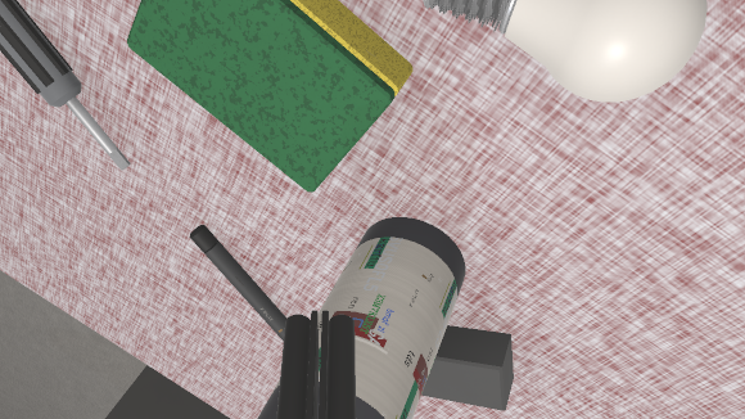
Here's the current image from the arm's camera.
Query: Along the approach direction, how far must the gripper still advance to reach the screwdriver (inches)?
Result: around 6.7 in
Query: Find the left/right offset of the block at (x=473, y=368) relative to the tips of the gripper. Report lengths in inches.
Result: right by 2.6 in
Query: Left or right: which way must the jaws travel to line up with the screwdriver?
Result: left
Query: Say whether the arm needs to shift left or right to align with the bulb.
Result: right
